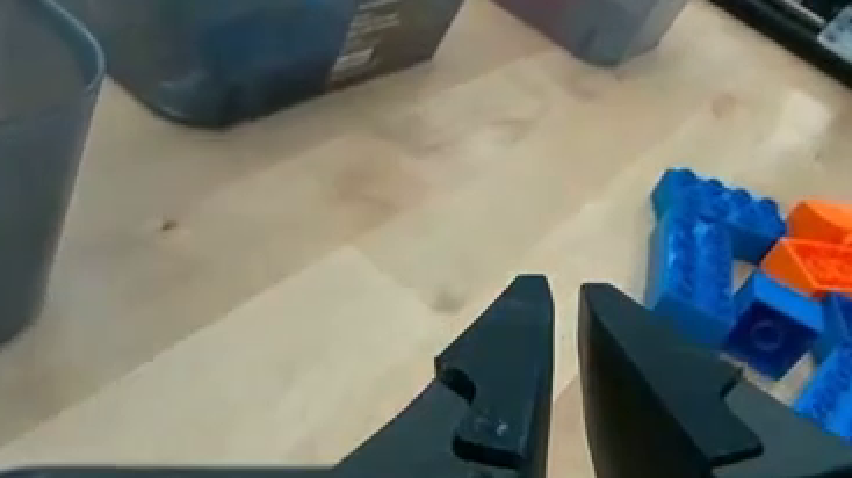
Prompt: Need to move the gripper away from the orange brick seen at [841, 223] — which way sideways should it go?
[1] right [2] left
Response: [2]

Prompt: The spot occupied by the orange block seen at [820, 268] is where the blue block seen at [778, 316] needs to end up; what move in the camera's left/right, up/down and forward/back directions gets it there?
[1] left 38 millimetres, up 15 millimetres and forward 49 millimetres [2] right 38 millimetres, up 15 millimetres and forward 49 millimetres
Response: [2]

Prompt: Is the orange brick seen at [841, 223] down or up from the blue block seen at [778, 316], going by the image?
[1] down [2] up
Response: [2]

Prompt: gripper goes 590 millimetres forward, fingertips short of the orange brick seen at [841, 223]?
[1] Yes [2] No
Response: [2]

